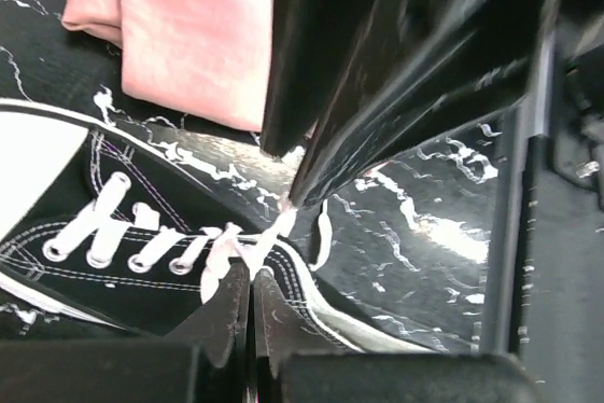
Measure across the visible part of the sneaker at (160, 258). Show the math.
True span ≈ 7.9 cm
Edges: (131, 329), (195, 178)
Apparent span = √((195 − 131)² + (329 − 178)²) = 164 px
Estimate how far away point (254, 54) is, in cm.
24.1
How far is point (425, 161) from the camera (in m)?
0.31
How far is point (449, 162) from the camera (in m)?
0.32
